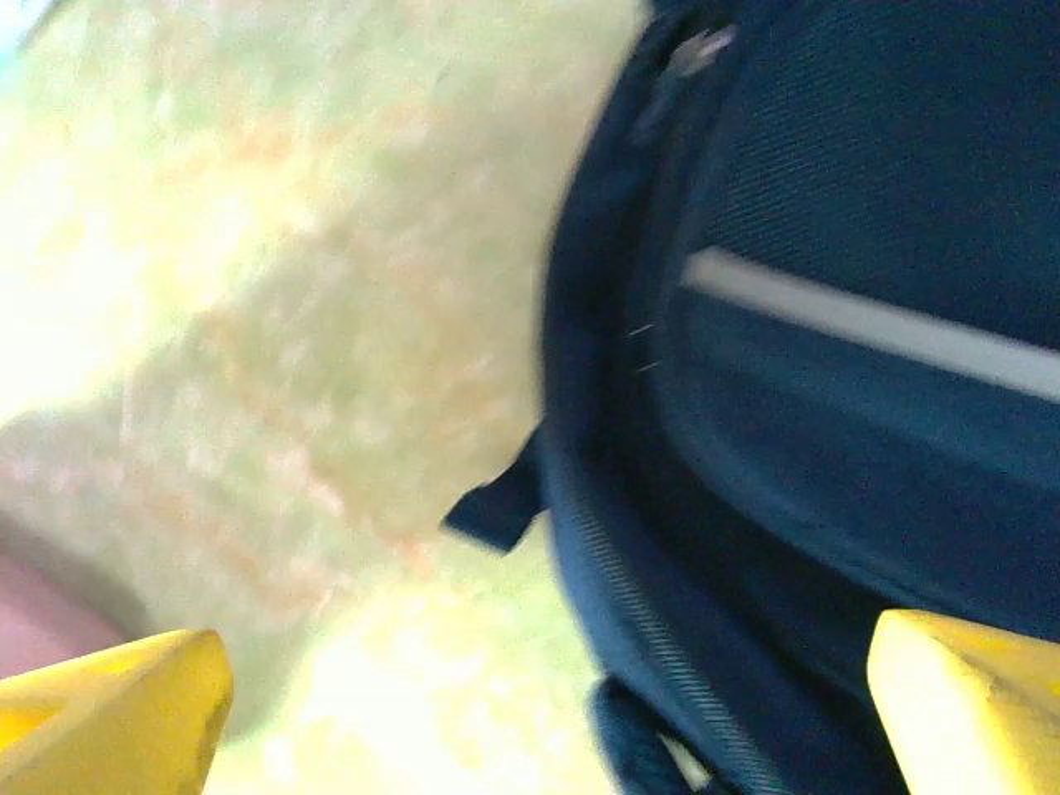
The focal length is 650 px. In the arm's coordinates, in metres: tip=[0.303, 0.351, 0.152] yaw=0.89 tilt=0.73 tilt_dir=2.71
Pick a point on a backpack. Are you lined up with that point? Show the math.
Backpack: pixel (797, 439)
Going straight down, the gripper lands at: (633, 605)
Gap right in the picture ≈ 0.049 m
Gap up in the picture ≈ 0.042 m
Picture right, in the arm's axes = (cos(yaw), sin(yaw)) = (cos(0.89), sin(0.89)) = (0.629, 0.777)
Picture up, in the arm's axes = (-sin(yaw), cos(yaw)) = (-0.777, 0.629)
Move = gap right · picture right + gap up · picture up = 0.049 · (0.629, 0.777) + 0.042 · (-0.777, 0.629) = (-0.002, 0.064) m
Goal = tip + move = (0.303, 0.351) + (-0.002, 0.064) = (0.301, 0.415) m
Distance to move = √((-0.002)² + 0.064²) = 0.064 m
Lined up (within 0.02 m)? 0.064 ≥ 0.02, so no
